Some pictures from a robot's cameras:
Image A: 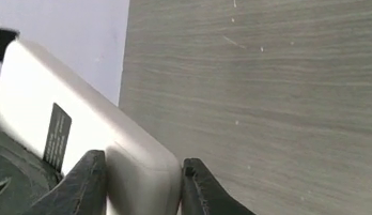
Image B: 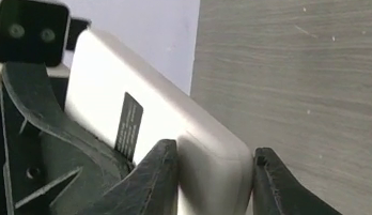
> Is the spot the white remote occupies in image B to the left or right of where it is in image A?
Right.
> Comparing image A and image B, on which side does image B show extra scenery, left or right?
Left.
